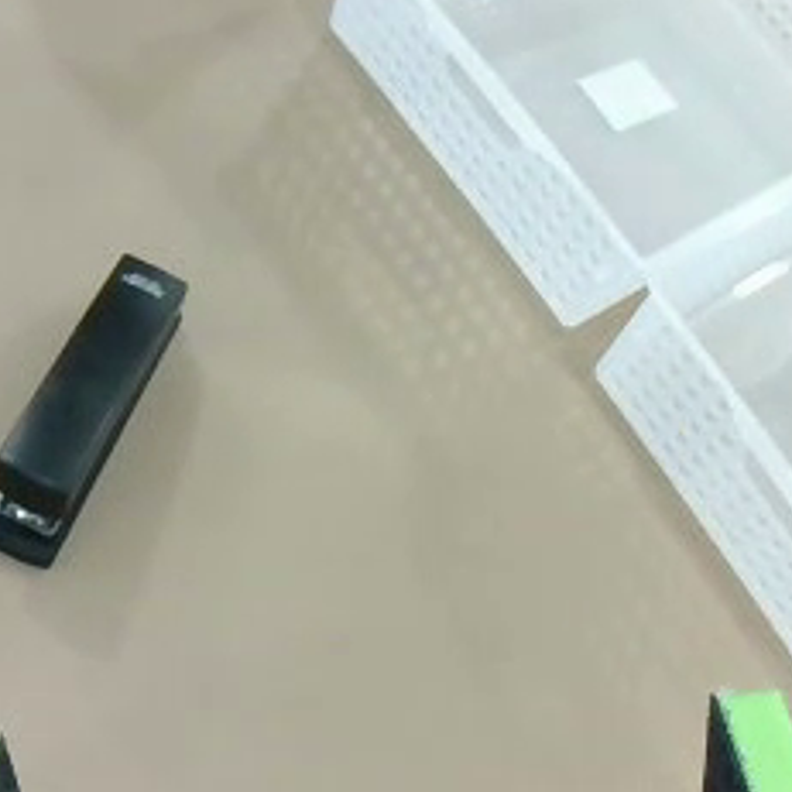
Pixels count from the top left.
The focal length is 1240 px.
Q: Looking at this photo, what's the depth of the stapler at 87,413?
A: 42.0 centimeters
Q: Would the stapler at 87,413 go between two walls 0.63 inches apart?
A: no
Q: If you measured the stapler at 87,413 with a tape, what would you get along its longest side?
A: 11.9 centimeters
